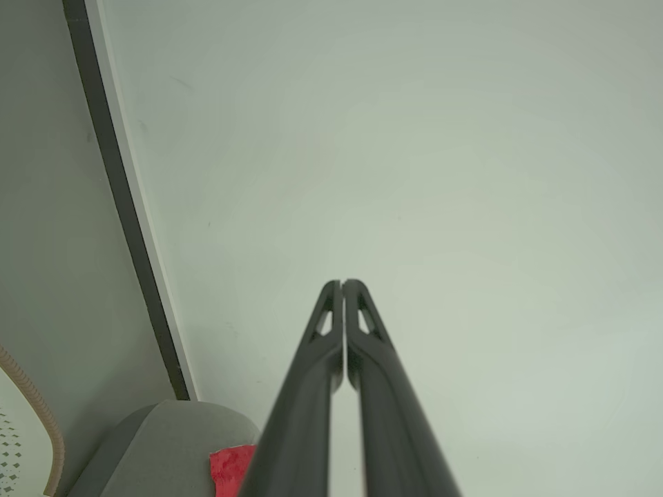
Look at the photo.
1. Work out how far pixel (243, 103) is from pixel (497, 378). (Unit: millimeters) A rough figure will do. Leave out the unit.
929
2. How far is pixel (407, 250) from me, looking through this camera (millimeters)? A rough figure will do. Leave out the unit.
757
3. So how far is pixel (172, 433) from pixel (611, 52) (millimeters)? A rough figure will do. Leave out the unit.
1069
